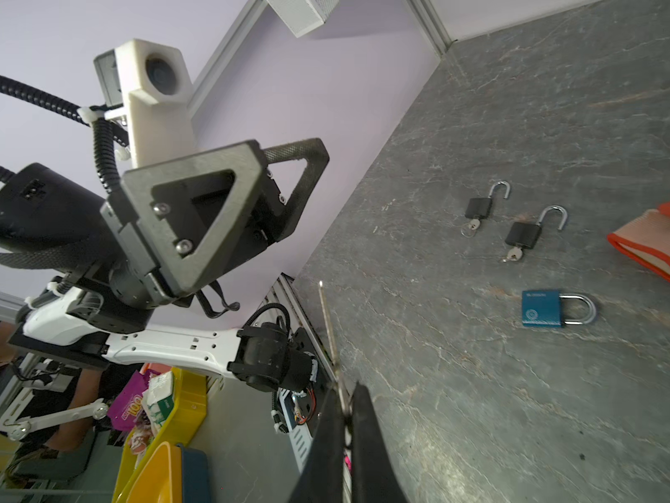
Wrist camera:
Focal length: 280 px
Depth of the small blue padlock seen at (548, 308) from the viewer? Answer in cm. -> about 28.7 cm
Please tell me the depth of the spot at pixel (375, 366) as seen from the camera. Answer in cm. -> about 43.3 cm
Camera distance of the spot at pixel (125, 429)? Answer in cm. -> about 77.4 cm
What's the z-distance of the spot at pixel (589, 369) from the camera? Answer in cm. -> about 25.6 cm
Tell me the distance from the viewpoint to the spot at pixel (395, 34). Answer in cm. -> about 67.8 cm
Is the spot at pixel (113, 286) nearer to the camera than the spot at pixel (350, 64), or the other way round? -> the spot at pixel (113, 286)
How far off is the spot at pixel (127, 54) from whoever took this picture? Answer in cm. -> about 16.3 cm
